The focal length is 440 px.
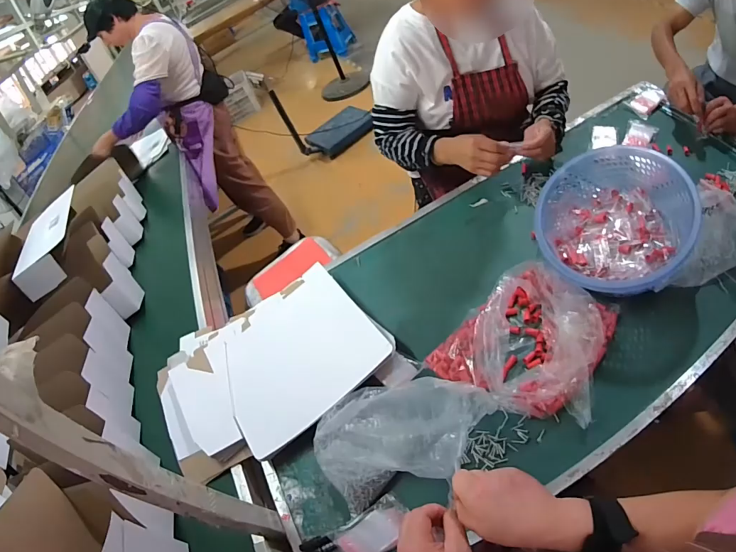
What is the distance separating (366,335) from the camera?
2.320ft

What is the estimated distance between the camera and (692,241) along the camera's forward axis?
1.703ft

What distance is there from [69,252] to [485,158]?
107.5 cm

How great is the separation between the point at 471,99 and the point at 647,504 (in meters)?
0.852

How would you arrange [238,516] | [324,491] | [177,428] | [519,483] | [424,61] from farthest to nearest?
[424,61] → [177,428] → [324,491] → [238,516] → [519,483]

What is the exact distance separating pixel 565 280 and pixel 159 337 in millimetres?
918

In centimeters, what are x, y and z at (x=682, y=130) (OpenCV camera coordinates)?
(73.0, -32.0, 77.7)

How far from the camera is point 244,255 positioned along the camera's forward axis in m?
2.308

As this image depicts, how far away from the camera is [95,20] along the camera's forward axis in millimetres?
1191

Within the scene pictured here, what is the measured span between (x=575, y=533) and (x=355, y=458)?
339 mm

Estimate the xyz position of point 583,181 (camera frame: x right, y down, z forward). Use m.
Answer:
(0.391, -0.165, 0.711)

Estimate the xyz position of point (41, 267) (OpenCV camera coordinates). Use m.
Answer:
(-0.814, 0.000, 0.869)

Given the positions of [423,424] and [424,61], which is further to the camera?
[424,61]

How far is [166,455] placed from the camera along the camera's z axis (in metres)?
0.724

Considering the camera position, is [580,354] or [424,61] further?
[424,61]

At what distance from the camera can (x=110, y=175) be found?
1.235 metres

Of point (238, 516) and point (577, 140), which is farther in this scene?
point (577, 140)

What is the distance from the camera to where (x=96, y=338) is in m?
0.827

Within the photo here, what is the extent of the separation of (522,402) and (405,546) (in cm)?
26.7

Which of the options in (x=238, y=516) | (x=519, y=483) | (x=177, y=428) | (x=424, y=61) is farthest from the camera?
(x=424, y=61)

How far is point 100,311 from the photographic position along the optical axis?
2.958ft

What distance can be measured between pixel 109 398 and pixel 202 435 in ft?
0.744

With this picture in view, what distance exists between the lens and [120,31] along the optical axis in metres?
1.252
